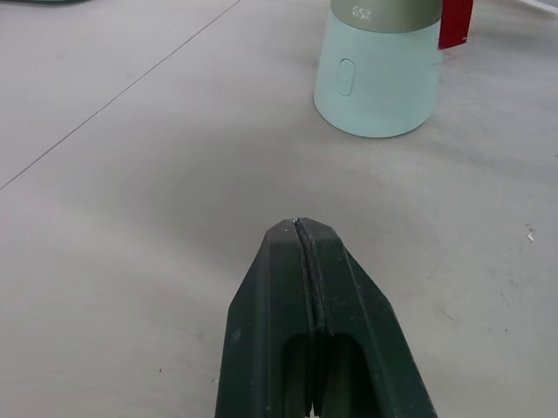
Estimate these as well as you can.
Any idea how far the spot at pixel (344, 165) is from the spot at pixel (500, 254), in m? That's roughly 0.090 m.
Any idea how far the spot at pixel (423, 218) is from the spot at pixel (166, 262), in m? That's roughly 0.128 m.
Any idea how far the spot at pixel (105, 268) is from the spot at pixel (50, 136), in m? That's roughly 0.129 m.
Estimate the distance between the camera and the spot at pixel (105, 268). (Unit: m) I'd say 0.159 m.
What's the distance from my viewpoint to the spot at pixel (423, 218), in m? About 0.173 m from the camera.
Depth reading at the spot at pixel (523, 274), in m? Maybe 0.151 m.
